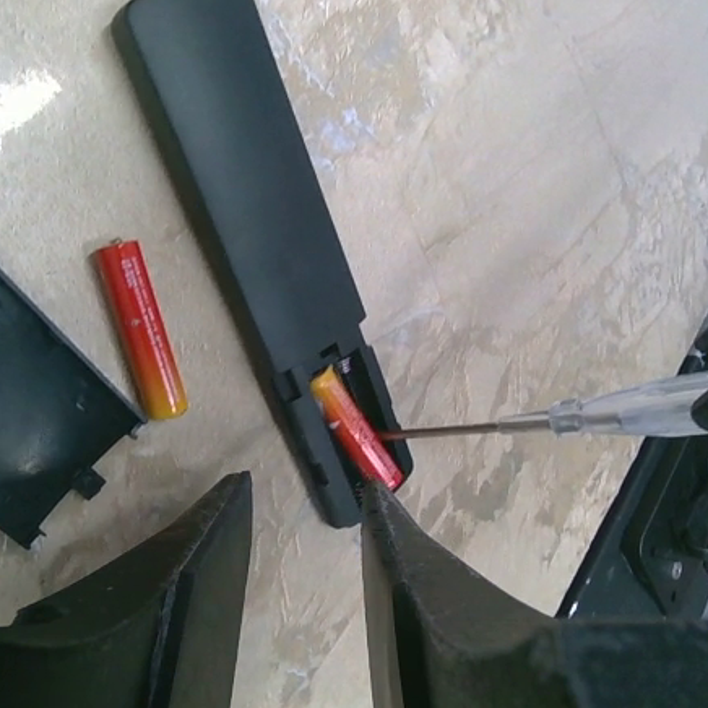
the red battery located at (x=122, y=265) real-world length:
0.04 m
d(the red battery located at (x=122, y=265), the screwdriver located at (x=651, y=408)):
0.12 m
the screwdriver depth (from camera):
0.14 m
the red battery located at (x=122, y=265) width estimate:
0.01 m
